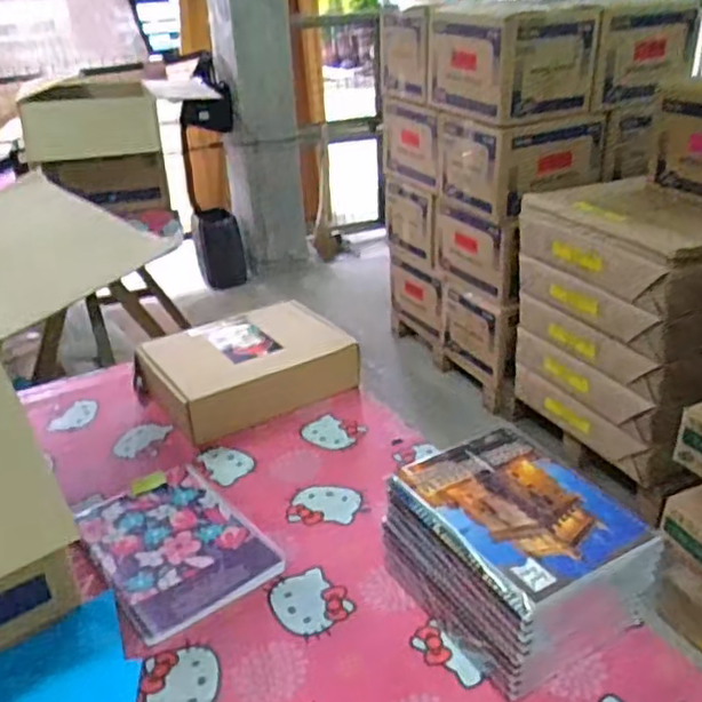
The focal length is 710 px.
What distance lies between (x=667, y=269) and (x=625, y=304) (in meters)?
0.192

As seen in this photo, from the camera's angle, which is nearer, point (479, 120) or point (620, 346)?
point (620, 346)

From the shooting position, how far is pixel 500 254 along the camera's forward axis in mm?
2252

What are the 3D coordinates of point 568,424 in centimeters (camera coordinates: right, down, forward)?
(65.0, 22.0, 212.2)

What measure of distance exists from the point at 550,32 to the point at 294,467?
1.580 meters

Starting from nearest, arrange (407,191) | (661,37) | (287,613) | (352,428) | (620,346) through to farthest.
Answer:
(287,613)
(352,428)
(620,346)
(661,37)
(407,191)

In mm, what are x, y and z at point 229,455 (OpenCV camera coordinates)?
(-158, 136, 925)

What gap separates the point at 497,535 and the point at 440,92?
1.944 metres

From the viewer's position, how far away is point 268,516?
2.690ft

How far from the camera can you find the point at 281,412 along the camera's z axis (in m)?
0.998

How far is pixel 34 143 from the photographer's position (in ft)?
5.694

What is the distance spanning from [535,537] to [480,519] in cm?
5.0

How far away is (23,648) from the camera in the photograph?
0.661 m

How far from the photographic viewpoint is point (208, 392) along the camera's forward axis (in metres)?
0.929

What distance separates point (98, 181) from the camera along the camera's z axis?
6.012 ft

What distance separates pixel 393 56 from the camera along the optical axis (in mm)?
2439

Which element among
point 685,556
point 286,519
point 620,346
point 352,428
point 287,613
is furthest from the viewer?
point 620,346

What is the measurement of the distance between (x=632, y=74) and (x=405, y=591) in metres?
1.889

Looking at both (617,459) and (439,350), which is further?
(439,350)

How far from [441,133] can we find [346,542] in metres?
1.848

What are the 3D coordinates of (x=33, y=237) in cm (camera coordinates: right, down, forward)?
(-31.1, -11.2, 69.8)

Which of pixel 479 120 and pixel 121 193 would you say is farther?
pixel 479 120

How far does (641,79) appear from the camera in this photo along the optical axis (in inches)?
80.59
